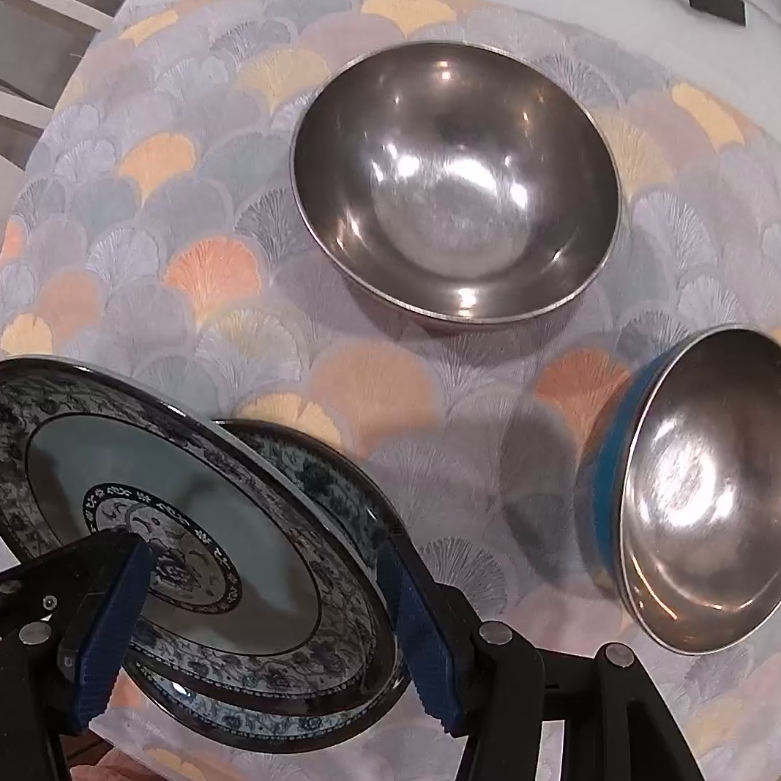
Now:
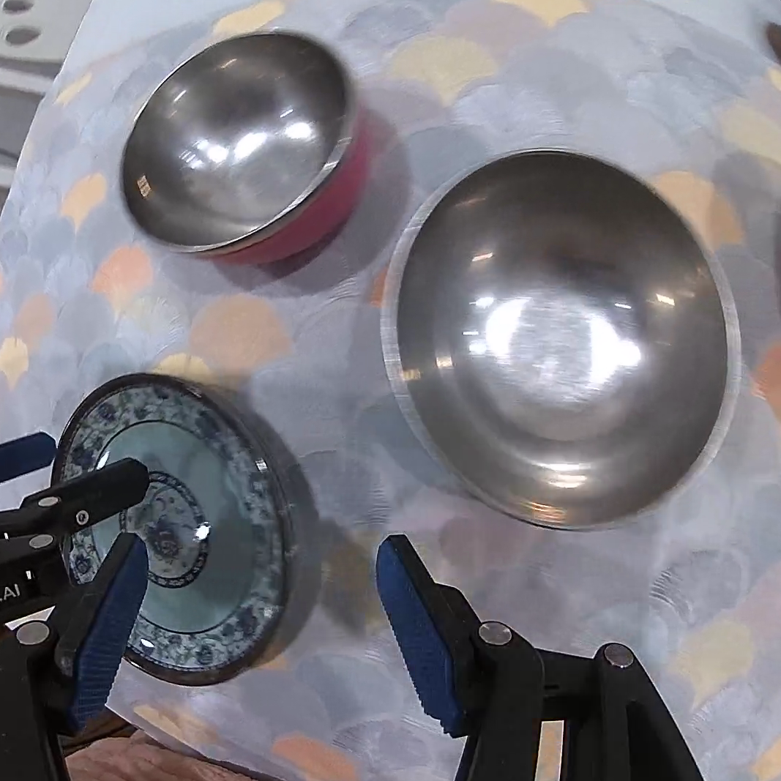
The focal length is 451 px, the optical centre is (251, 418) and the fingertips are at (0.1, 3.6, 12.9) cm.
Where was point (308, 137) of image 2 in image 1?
[516, 196]
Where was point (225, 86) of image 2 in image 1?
[433, 96]
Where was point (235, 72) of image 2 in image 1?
[449, 84]
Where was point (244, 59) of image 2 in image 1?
[464, 74]
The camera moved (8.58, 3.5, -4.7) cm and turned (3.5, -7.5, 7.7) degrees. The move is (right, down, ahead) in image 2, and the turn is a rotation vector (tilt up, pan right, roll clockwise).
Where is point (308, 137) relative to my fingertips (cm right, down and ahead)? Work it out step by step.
Same point in image 1: (516, 196)
Lens distortion: too large to triangulate
Depth ≈ 18.8 cm
Right of the camera ≈ 2.8 cm
Down from the camera ≈ -13.7 cm
From the fingertips = (right, down, depth) − fingertips = (2.8, -13.7, 18.8) − (0.1, 3.6, 12.9) = (2.7, -17.3, 5.9) cm
Would closing now pinch that exact spot? no
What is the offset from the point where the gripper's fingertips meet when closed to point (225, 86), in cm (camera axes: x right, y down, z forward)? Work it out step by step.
Same point in image 1: (433, 96)
Lens distortion: too large to triangulate
Depth ≈ 18.3 cm
Right of the camera ≈ -1.3 cm
Down from the camera ≈ -16.9 cm
From the fingertips = (right, down, depth) − fingertips = (-1.3, -16.9, 18.3) − (0.1, 3.6, 12.9) = (-1.4, -20.5, 5.4) cm
Would closing now pinch that exact spot? no
